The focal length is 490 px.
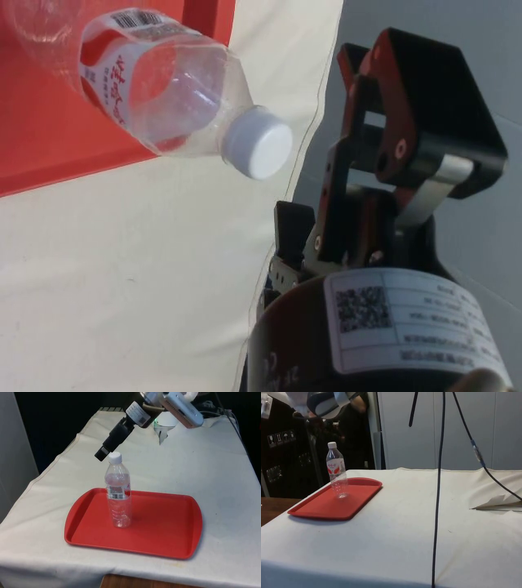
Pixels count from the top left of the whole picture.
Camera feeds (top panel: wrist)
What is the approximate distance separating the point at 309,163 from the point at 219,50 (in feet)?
3.492

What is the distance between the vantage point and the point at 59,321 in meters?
0.540

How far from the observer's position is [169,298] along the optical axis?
66.8cm

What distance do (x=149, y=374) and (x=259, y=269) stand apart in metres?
0.229

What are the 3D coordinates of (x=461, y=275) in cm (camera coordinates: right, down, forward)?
(45.7, 16.3, 114.9)

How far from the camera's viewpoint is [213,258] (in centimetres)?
69.6

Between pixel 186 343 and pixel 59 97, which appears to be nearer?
pixel 59 97

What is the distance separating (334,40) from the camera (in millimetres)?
639

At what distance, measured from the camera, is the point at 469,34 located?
0.956 metres

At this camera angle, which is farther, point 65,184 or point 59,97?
point 65,184

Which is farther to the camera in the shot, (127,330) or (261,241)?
(261,241)

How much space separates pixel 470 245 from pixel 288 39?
0.744 meters

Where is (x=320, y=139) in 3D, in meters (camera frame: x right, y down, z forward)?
(0.148, -0.165, 1.269)

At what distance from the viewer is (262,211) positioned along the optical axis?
726mm

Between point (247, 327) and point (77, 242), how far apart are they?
0.465 metres

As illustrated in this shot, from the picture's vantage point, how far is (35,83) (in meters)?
0.382

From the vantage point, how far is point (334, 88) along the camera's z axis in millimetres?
1187
